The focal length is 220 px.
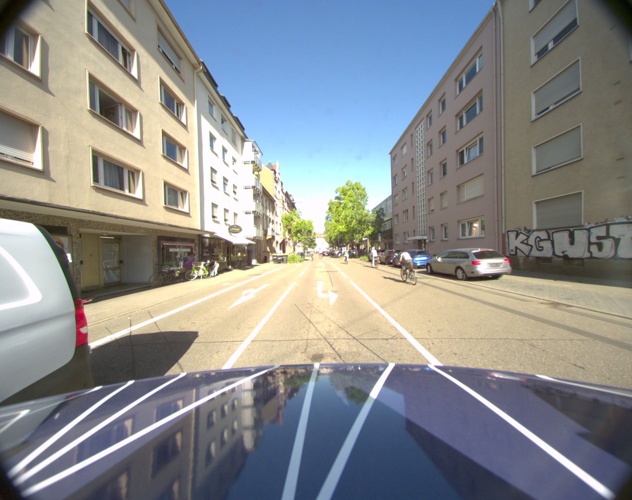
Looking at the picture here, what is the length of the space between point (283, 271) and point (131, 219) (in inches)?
451

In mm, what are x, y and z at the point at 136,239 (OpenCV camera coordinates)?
(-8805, -640, 10791)

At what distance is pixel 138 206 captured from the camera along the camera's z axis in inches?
401

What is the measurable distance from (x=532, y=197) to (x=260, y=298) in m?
14.1

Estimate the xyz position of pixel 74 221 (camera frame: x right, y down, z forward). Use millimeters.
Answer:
(-8004, -1032, 7304)

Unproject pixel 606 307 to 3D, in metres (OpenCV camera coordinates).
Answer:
(7.66, 1.46, 5.87)

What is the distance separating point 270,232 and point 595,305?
3192cm

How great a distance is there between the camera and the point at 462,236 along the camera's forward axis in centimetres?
1732

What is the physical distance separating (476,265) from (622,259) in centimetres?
442

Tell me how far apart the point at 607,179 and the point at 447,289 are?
705 cm

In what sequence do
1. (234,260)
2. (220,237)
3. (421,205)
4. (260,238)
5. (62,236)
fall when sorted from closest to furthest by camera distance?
(62,236) → (220,237) → (234,260) → (421,205) → (260,238)

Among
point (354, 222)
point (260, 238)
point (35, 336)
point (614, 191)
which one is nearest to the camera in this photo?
point (35, 336)

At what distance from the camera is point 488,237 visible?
1419cm

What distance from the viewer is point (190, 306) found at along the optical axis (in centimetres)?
745

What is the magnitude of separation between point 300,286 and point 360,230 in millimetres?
31304

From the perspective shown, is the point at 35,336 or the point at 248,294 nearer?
the point at 35,336

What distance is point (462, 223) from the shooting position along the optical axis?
17.2 m

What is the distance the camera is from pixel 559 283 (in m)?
9.10

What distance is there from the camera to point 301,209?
3576 cm

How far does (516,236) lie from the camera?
12.3 m

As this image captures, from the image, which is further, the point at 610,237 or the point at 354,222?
the point at 354,222

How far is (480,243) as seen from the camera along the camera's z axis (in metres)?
15.0

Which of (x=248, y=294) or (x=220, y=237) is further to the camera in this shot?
(x=220, y=237)
